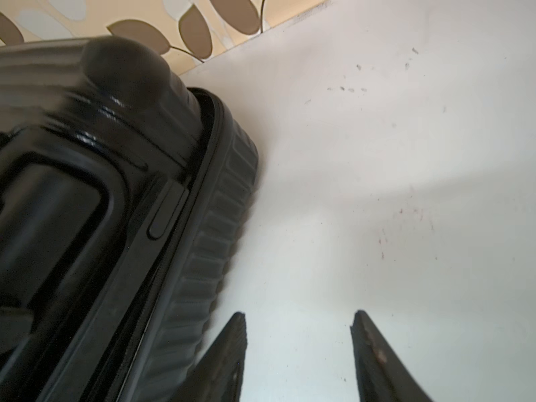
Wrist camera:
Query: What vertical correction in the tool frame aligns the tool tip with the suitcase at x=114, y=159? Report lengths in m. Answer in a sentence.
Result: The up/down offset of the suitcase at x=114, y=159 from the tool axis, in the gripper's frame, is 0.038 metres up.
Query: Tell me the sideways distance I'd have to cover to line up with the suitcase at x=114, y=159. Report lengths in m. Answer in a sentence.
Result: Measured sideways from the fingers, the position of the suitcase at x=114, y=159 is 0.132 metres to the left.
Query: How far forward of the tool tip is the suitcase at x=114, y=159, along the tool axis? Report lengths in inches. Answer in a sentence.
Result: To be level with the suitcase at x=114, y=159, the gripper must still advance 3.8 inches.
